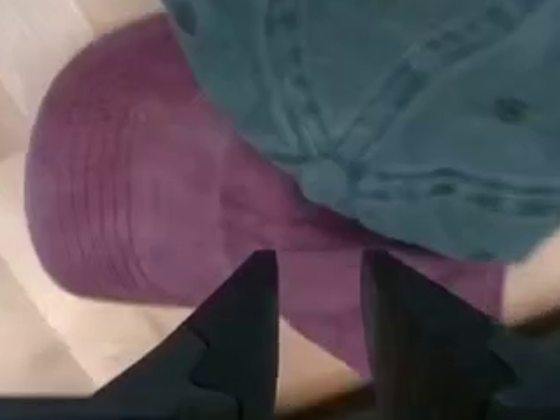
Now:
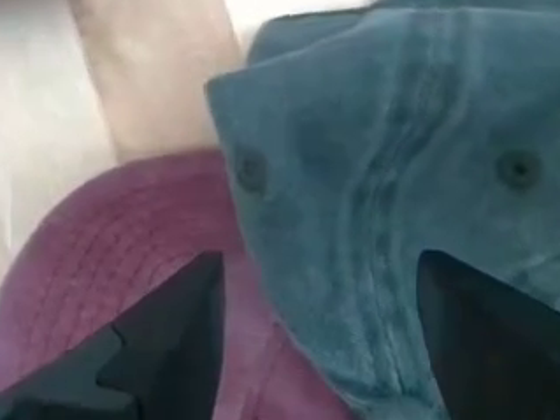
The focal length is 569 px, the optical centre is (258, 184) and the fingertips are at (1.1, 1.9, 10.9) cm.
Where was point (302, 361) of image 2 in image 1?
[249, 148]
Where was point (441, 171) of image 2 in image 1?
out of view
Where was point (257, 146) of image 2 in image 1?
out of view
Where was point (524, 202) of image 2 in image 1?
[391, 7]
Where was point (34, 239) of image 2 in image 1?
[44, 103]
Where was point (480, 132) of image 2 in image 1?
out of view
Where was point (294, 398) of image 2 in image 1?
[249, 176]
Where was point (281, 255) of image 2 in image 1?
[218, 76]
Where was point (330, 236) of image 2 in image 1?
[252, 56]
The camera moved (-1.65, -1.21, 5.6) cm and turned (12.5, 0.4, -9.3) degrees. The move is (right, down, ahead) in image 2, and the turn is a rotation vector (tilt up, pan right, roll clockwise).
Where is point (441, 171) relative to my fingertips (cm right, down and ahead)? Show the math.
In image 1: out of view, so can't triangulate
Depth ~ 12.5 cm
Right of the camera = (x - centre x) * depth / focal length = (441 - 258) * 12.5 / 569 = 4.0 cm
Down from the camera = (y - centre y) * depth / focal length = (171 - 184) * 12.5 / 569 = -0.3 cm
From the fingertips = (right, down, depth) - fingertips = (4.0, -0.3, 12.5) - (1.1, 1.9, 10.9) = (2.9, -2.2, 1.6) cm
Would the fingertips close on that exact spot? no
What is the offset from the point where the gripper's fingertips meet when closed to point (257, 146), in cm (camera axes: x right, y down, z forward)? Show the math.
In image 1: out of view, so can't triangulate
Depth ~ 12.0 cm
Right of the camera = (x - centre x) * depth / focal length = (257 - 258) * 12.0 / 569 = 0.0 cm
Down from the camera = (y - centre y) * depth / focal length = (146 - 184) * 12.0 / 569 = -0.8 cm
From the fingertips = (right, down, depth) - fingertips = (0.0, -0.8, 12.0) - (1.1, 1.9, 10.9) = (-1.1, -2.7, 1.1) cm
Would the fingertips close on that exact spot? no
